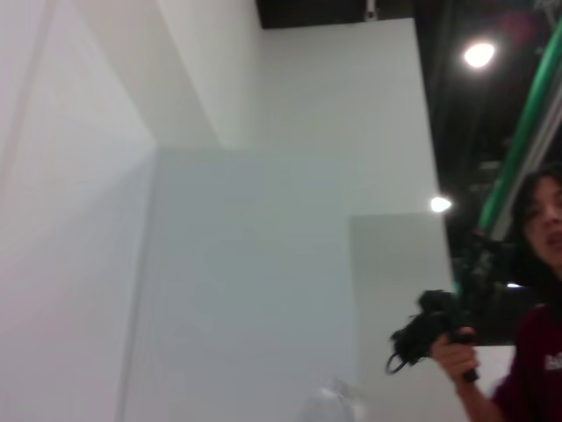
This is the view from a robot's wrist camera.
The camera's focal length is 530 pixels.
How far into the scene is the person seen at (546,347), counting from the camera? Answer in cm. 110 cm
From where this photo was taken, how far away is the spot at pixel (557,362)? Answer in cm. 107 cm
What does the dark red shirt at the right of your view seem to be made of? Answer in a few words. Soft fabric
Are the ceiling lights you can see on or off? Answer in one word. On
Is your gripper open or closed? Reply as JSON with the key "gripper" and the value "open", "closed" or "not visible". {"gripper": "not visible"}
